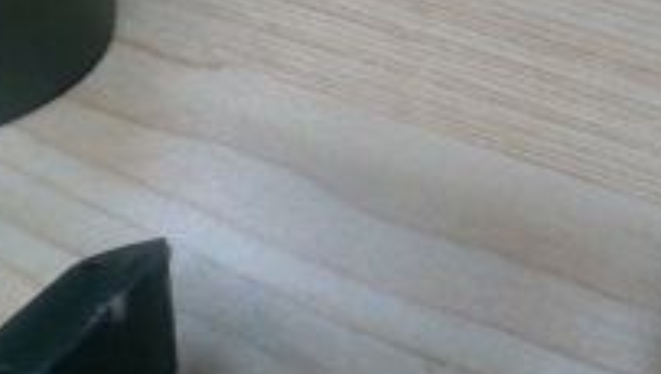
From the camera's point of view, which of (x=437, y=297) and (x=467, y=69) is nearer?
(x=437, y=297)

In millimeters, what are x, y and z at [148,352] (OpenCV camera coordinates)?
(-24, 22, 92)

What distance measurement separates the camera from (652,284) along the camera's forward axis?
0.141m

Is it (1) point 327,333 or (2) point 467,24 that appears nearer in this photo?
(1) point 327,333

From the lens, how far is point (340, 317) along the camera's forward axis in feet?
0.471

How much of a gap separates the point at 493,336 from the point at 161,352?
70 millimetres

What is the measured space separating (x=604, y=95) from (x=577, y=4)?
3.0 cm

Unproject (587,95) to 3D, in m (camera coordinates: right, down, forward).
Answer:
(0.062, -0.022, 0.168)

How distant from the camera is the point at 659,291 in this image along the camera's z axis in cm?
14.0

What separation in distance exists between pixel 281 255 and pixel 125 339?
68 mm

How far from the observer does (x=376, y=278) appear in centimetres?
14.7

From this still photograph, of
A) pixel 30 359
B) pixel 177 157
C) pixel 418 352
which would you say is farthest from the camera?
pixel 177 157

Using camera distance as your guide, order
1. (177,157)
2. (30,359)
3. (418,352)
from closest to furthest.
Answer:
1. (30,359)
2. (418,352)
3. (177,157)

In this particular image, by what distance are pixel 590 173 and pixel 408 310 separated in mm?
53

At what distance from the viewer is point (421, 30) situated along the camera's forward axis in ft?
0.604

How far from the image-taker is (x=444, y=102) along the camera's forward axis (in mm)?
171

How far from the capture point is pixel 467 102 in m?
0.170

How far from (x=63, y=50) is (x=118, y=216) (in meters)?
0.045

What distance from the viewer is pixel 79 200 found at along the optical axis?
0.544 feet

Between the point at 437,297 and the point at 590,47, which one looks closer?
the point at 437,297

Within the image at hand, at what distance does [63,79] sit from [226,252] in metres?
0.065

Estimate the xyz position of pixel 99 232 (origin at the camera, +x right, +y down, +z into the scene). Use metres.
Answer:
(-0.051, 0.010, 0.161)

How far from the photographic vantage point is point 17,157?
6.85 inches
